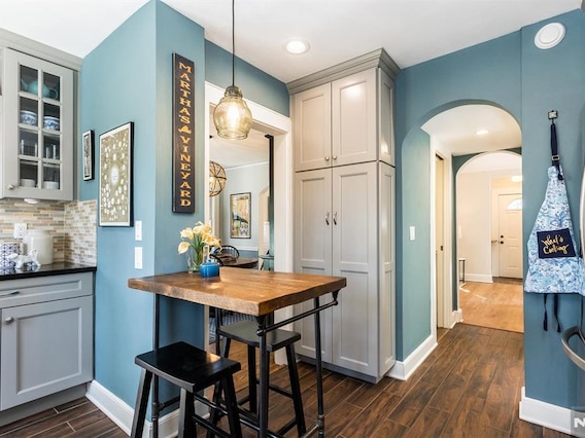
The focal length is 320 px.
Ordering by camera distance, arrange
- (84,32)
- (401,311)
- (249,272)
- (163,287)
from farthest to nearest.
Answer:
(401,311), (84,32), (249,272), (163,287)

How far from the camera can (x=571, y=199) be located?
71.9 inches

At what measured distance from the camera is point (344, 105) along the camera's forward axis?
8.45ft

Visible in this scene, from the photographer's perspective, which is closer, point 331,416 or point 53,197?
point 331,416

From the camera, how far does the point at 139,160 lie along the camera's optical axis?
6.36 feet

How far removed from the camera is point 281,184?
115 inches

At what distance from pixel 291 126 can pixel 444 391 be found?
98.6 inches

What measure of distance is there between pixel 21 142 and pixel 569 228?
3.61m

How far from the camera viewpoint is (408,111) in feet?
8.54

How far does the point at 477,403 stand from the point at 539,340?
64cm

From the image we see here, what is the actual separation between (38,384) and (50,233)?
1153 mm

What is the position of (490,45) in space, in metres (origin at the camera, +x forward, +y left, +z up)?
(2.19, -1.41, 1.23)

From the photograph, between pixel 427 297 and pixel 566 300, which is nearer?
pixel 566 300

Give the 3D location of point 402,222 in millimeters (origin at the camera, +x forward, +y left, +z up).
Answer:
(2658, -935, -31)

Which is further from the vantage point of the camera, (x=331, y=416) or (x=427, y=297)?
(x=427, y=297)

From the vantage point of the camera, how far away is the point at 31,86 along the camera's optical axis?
238cm

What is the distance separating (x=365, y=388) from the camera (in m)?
2.42

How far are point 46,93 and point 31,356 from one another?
6.07 feet

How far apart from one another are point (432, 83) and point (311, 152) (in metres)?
1.10

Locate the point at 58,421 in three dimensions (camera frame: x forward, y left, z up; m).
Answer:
(2.09, 1.48, -1.29)

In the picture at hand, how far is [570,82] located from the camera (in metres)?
1.84

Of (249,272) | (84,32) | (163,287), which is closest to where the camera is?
(163,287)

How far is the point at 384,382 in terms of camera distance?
251 cm
